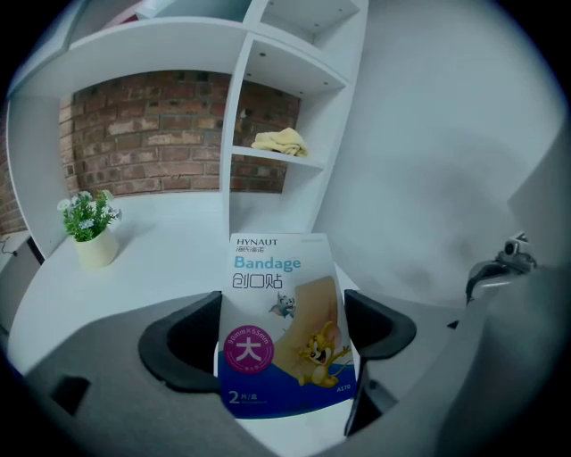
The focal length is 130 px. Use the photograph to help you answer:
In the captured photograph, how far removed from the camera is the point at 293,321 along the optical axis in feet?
0.264

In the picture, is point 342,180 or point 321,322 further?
point 342,180

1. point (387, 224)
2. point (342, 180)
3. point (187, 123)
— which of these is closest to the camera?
point (187, 123)

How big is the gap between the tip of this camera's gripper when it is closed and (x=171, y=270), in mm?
310

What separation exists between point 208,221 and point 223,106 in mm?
433

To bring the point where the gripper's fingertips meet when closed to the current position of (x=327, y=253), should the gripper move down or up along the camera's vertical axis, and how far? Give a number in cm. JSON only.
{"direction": "up", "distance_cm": 3.0}

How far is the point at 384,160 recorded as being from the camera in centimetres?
48.4

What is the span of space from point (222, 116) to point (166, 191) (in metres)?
0.374

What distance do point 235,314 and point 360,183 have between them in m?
0.721

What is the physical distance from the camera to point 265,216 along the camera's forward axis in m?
0.533

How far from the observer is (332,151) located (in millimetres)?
347

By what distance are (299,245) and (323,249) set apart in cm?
2.0

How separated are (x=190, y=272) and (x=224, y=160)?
0.851 feet

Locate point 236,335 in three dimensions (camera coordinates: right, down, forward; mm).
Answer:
(-32, 73, 72)

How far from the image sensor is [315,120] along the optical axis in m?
0.374

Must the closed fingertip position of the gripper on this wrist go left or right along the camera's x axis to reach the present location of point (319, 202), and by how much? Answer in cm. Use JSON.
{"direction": "right", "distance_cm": 10.5}

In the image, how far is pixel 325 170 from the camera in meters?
0.373

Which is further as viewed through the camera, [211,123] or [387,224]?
[387,224]

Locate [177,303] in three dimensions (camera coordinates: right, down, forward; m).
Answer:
(-0.065, 0.047, 0.062)

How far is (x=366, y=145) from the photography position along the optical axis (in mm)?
542

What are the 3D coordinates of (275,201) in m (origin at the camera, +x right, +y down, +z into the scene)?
(-0.047, -0.113, 0.605)

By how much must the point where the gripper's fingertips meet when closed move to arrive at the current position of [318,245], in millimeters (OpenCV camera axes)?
(19, -37, 1)

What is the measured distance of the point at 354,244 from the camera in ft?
2.198

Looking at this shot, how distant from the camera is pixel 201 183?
503mm

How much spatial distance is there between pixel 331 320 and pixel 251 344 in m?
0.057

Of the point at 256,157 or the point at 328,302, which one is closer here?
the point at 328,302

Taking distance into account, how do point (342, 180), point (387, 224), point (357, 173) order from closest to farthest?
point (387, 224) < point (357, 173) < point (342, 180)
